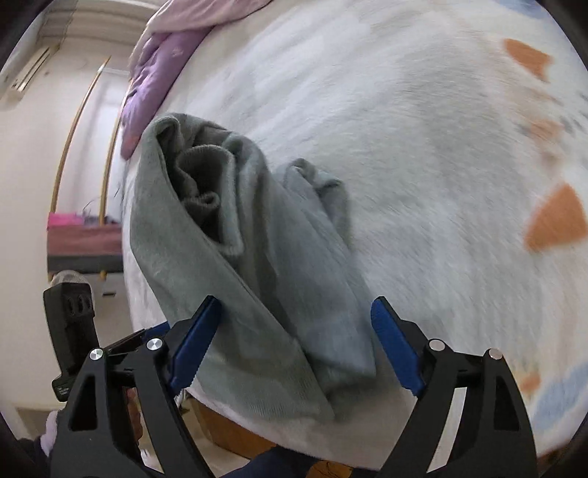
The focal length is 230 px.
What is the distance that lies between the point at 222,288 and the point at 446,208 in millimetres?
170

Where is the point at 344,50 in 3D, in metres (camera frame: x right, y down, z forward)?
(0.060, -0.221, 0.190)

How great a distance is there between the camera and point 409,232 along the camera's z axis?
0.169 m

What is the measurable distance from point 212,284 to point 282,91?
0.260 meters

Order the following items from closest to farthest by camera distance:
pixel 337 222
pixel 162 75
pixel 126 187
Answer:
pixel 337 222 → pixel 162 75 → pixel 126 187

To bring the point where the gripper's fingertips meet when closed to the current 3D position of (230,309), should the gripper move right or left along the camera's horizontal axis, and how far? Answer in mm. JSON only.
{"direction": "left", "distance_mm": 36}

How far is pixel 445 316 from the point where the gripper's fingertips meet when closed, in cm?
12.8

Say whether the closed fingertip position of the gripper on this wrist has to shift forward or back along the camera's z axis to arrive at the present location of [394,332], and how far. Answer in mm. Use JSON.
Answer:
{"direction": "back", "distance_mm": 42}

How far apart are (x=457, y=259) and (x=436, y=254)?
0.063 ft

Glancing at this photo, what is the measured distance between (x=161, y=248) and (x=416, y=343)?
0.458 feet

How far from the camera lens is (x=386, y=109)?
0.172m

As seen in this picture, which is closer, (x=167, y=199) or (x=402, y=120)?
(x=167, y=199)

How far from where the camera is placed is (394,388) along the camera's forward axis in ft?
0.520

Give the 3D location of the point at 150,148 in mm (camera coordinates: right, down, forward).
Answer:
(-84, -53, 106)

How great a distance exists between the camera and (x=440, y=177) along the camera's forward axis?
0.148 metres

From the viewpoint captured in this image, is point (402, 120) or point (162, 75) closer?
point (402, 120)

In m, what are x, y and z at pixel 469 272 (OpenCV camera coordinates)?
(0.138, 0.026, 0.135)

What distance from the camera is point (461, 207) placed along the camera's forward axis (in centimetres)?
13.9

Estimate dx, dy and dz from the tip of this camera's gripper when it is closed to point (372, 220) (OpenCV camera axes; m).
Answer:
(0.069, -0.054, 0.060)

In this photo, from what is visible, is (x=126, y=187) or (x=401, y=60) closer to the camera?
(x=401, y=60)

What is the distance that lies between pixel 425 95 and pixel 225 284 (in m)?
0.218

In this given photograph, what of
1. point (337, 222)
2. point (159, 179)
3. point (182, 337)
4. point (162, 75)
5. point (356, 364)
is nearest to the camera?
point (182, 337)

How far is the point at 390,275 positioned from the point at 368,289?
23 millimetres

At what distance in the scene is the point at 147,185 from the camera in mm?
110

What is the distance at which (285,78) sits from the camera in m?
0.249

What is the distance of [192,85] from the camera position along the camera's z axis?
466 mm

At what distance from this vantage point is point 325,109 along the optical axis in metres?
0.214
